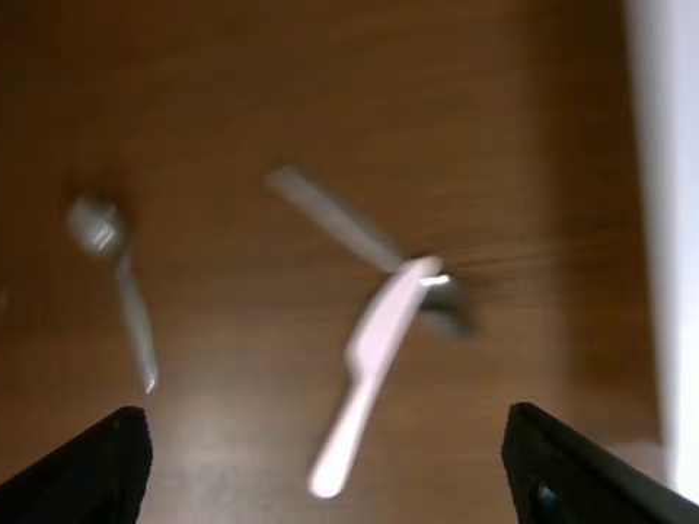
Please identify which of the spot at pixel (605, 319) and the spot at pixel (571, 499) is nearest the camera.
spot at pixel (571, 499)
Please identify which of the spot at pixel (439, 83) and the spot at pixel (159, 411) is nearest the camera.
spot at pixel (439, 83)
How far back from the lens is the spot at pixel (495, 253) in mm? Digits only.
258
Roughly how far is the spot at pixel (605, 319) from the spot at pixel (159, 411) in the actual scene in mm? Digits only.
282
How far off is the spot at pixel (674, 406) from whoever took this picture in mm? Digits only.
267
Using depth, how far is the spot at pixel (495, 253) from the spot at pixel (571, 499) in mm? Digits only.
195
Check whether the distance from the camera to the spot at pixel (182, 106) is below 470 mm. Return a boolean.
true
